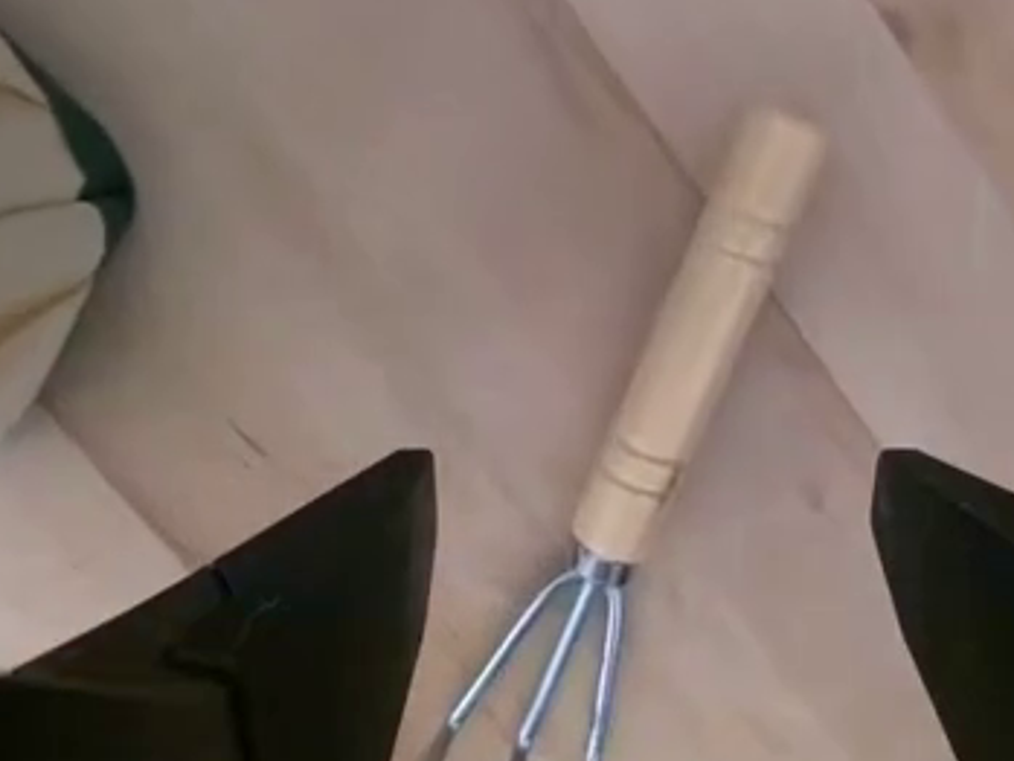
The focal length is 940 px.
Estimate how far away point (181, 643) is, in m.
0.064
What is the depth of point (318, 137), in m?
0.186
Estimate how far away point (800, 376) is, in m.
0.192
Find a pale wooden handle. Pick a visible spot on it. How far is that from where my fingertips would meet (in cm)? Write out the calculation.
Where the fingertips would meet: pixel (664, 501), depth: about 11.0 cm
Pale wooden handle: pixel (722, 286), depth: about 17.3 cm
Ahead = object depth - fingertip depth = 17.3 - 11.0 = 6.3 cm
Right of the fingertips: about 1.6 cm
Down from the fingertips: about -2.8 cm
Total distance = sqrt(ahead^2 + right^2 + down^2) = sqrt(6.3^2 + 1.6^2 + (-2.8)^2) = 7.1 cm
